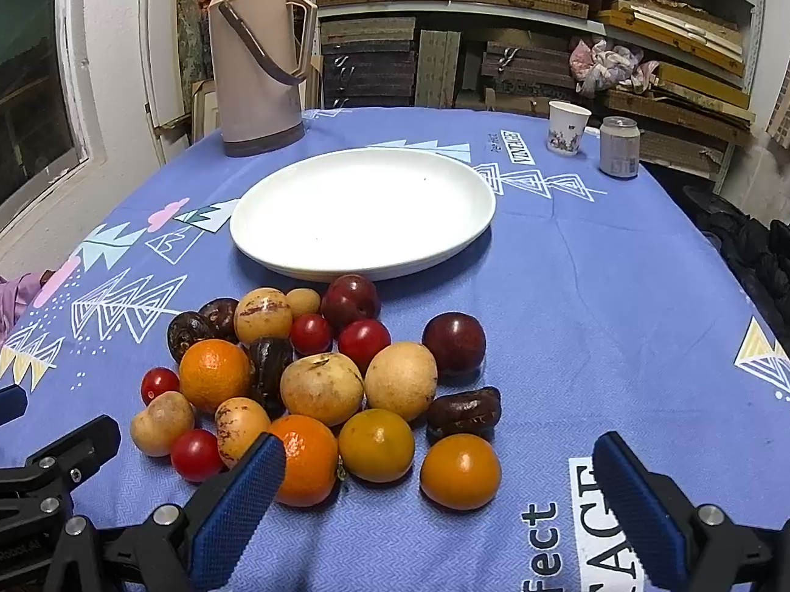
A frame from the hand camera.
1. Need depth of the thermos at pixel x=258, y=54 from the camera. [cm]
41.2 cm.
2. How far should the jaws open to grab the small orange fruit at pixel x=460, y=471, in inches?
1.5 in.
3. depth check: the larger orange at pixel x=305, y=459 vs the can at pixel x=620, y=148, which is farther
The can.
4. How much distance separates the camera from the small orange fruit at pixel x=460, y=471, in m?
0.162 m.
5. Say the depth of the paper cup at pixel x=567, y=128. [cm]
52.4 cm.
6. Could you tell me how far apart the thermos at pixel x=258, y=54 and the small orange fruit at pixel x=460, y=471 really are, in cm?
62.7 cm.
